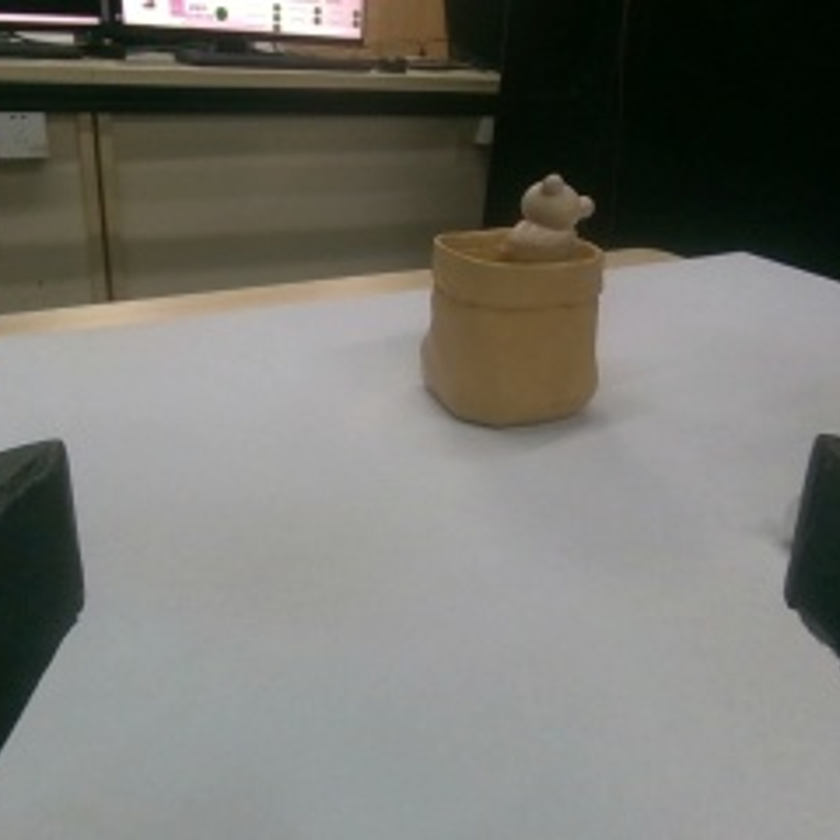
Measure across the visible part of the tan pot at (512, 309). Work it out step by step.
Physical size ≈ 7.4 cm
Edges: (505, 426), (515, 265)
Size in pixels = √((515 − 505)² + (426 − 265)²) = 161 px
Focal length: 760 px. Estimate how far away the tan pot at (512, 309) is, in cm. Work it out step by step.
Depth = focal length × physical size ÷ size in pixels = 760 × 7.4 ÷ 161 = 34.9 cm
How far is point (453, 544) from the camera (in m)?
0.271
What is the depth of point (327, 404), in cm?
36.3
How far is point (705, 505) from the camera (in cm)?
30.4
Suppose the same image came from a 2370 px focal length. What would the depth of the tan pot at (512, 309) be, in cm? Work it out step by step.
Depth = focal length × physical size ÷ size in pixels = 2370 × 7.4 ÷ 161 = 108.9 cm
